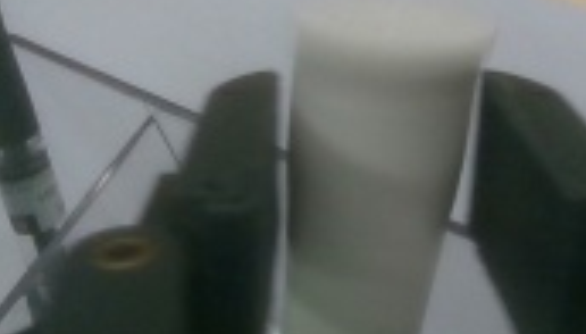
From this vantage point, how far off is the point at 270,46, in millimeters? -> 273 millimeters
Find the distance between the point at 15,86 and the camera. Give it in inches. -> 5.9 inches
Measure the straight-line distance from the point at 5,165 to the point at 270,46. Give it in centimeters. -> 13.6 centimeters
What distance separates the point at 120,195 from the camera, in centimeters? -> 14.0 centimeters
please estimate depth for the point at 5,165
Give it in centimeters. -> 15.5 centimeters
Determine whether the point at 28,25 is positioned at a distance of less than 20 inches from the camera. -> yes
